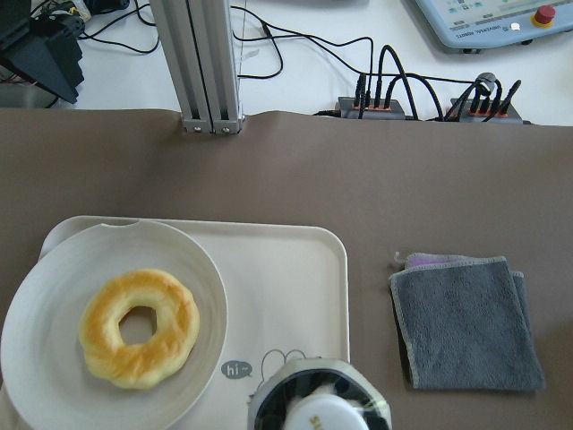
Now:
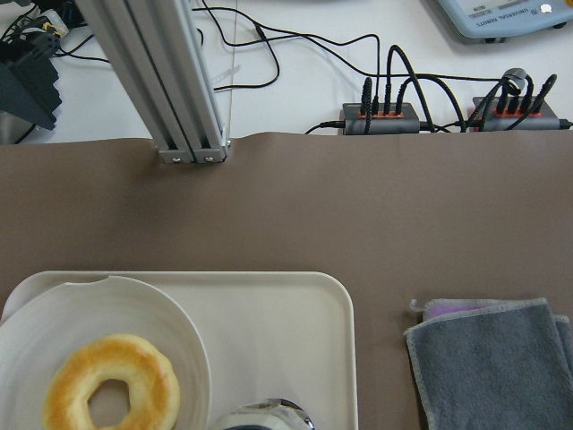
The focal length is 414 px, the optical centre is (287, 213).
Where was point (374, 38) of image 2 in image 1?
[368, 41]
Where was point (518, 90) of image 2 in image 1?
[489, 92]
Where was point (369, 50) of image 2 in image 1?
[363, 51]
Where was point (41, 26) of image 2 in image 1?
[68, 10]
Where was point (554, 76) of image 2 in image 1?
[519, 81]
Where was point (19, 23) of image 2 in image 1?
[45, 6]
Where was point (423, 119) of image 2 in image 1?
[409, 113]
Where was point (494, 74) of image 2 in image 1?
[470, 78]
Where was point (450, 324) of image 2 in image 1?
[427, 273]
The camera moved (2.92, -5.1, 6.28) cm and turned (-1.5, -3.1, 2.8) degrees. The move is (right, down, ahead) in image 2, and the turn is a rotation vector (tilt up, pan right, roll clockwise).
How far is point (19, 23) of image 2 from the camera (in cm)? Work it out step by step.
In image 1: (45, 6)
Lens distortion: small
Without the rotation = (45, 6) rotated by (1.5, 3.1, -2.8) degrees = (62, 10)
Shift in x = 62 - 19 = 43 px
Pixels from centre = 62 - 287 = -225 px
Depth = (focal length * move right - pixels from centre * move ahead) / shift = (414 * 2.92 - (-225) * 6.28) / 43 = (1208.88 - (-1413)) / 43 = 2621.88 / 43 = 61.0 cm
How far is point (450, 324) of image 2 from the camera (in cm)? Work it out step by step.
In image 1: (427, 273)
Lens distortion: small
Without the rotation = (427, 273) rotated by (1.5, 3.1, -2.8) degrees = (455, 256)
Shift in y = 256 - 324 = -68 px
Pixels from centre = 256 - 213 = 43 px
Depth = (focal length * move down - pixels from centre * move ahead) / shift = (414 * (-5.1) - 43 * 6.28) / (-68) = (-2111.4 - 270.04) / (-68) = -2381.44 / (-68) = 35.0 cm
